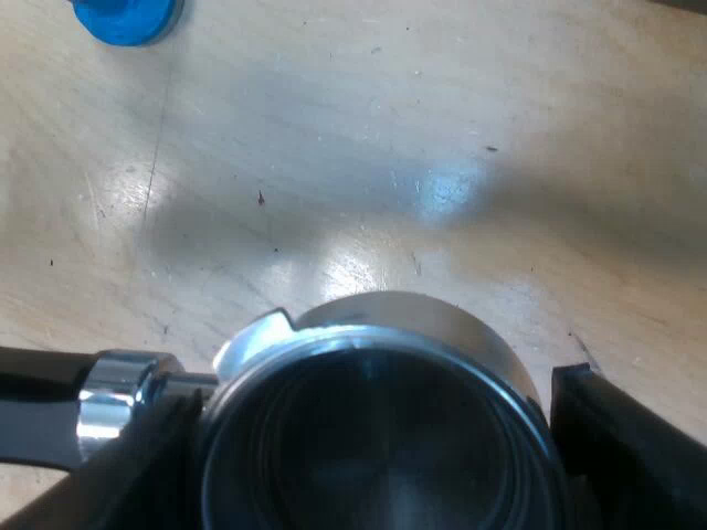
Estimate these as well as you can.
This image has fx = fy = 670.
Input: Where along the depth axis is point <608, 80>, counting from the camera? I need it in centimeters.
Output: 25.7
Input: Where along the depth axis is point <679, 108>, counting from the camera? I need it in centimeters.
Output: 25.3
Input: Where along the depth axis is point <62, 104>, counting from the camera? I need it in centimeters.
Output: 31.8
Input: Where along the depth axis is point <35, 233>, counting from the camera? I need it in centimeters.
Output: 33.5
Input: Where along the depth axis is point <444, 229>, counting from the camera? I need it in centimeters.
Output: 28.3
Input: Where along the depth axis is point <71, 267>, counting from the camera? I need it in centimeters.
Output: 33.3
